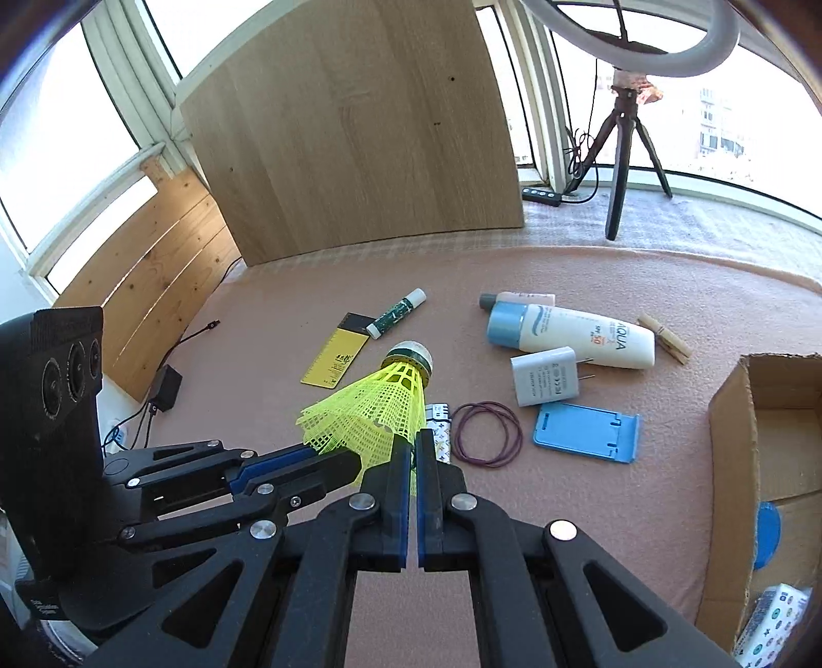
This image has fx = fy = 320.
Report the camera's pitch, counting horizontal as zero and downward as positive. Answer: 44 deg.
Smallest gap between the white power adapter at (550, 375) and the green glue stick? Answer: 14.0 centimetres.
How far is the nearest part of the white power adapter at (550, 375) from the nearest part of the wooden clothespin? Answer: 8.4 centimetres.
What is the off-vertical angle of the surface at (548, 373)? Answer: 44 deg.
